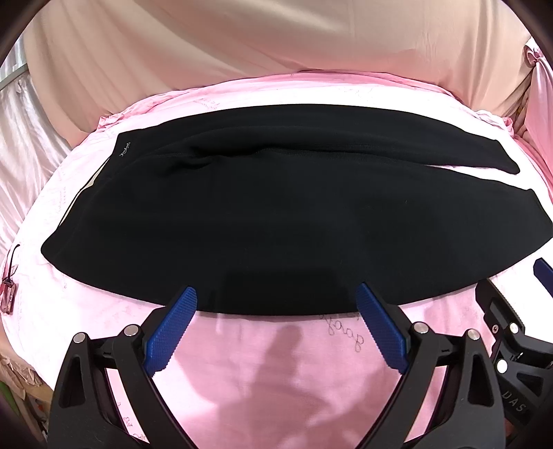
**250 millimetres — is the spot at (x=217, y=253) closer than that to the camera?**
yes

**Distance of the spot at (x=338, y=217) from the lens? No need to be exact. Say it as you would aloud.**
one hundred seventy-nine millimetres

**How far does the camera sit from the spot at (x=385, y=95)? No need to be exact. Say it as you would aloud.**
three hundred seventy-three millimetres

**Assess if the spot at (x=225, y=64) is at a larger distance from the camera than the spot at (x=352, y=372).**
yes

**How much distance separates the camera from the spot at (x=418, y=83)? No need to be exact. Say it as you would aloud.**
three hundred eighty millimetres

